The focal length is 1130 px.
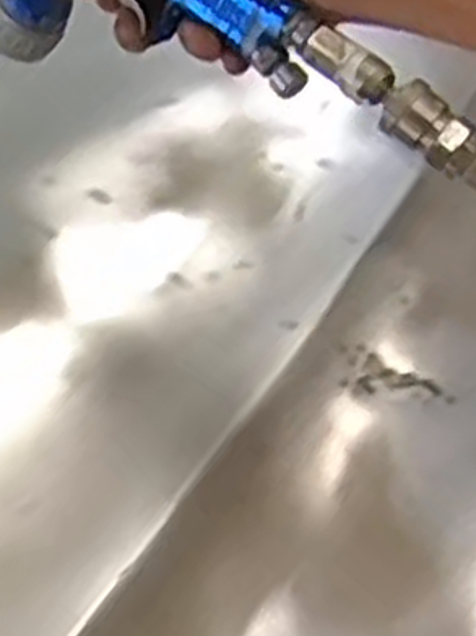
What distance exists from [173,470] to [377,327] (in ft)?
0.481

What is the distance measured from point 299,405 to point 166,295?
0.088m

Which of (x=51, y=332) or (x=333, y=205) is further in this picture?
(x=333, y=205)

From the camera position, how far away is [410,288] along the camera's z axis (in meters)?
0.641

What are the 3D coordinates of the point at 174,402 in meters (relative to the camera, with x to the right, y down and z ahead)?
(-0.031, 0.041, 0.564)

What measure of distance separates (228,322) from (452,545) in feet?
0.497

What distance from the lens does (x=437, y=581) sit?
56.1 cm

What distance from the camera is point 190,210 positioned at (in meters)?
0.623

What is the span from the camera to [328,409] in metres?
0.586

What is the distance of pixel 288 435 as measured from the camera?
0.578 meters

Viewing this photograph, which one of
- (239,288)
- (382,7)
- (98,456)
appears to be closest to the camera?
(382,7)

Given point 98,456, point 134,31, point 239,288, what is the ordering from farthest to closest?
point 239,288 → point 98,456 → point 134,31

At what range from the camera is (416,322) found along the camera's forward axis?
636 mm

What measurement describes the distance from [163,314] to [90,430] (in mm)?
75

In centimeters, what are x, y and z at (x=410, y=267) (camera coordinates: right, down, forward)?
(9.6, -2.9, 64.5)

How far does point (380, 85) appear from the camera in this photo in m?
0.430

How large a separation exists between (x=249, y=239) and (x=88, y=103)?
0.437ft

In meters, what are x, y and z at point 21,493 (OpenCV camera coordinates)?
(-0.098, 0.079, 0.520)

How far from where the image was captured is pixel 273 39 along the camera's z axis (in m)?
0.451

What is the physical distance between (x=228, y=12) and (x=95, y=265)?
183 millimetres

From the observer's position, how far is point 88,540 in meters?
0.516

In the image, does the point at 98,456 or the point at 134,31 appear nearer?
the point at 134,31

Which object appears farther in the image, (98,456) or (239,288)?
(239,288)
